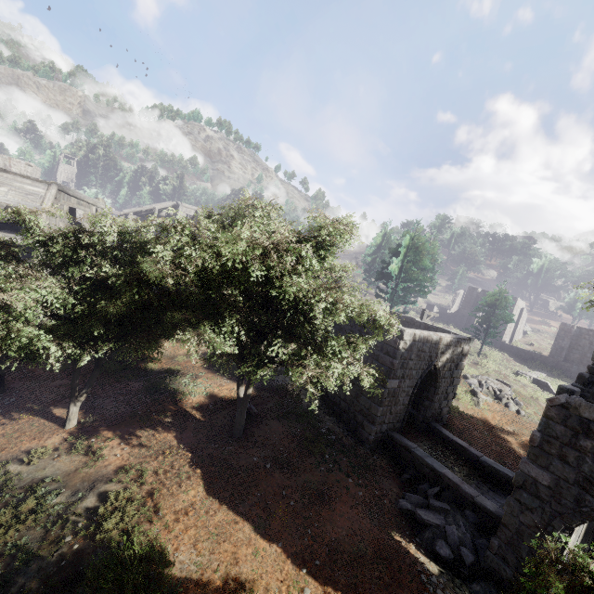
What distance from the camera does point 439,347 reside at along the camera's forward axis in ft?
44.4

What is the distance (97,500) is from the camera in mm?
7816

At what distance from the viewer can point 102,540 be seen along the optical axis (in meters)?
6.79

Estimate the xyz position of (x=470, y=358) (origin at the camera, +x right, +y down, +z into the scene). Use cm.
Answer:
(1746, 622, 2995)

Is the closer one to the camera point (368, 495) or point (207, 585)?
point (207, 585)

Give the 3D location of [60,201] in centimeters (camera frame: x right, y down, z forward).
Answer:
(-1327, -535, 1669)

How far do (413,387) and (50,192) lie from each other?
20546mm

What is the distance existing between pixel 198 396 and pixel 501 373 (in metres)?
27.3

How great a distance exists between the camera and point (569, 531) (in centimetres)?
738

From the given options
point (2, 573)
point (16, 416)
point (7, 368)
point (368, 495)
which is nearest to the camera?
point (2, 573)

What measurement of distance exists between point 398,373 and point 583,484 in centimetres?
594

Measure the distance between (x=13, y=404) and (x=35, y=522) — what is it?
22.7 feet

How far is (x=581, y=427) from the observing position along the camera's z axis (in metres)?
7.37

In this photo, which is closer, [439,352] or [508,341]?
[439,352]

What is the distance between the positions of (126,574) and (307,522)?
4425 mm

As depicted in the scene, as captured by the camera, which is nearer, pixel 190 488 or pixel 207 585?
pixel 207 585

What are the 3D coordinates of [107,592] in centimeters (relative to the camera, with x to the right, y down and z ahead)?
(-374, 582, 585)

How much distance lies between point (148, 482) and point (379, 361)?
8.99 metres

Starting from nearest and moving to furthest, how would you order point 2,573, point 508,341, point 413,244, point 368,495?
point 2,573, point 368,495, point 413,244, point 508,341

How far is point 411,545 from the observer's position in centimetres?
860

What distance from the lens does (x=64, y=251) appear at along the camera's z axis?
8359 millimetres

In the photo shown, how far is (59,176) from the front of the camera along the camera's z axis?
70438mm

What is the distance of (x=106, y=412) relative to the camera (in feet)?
37.3
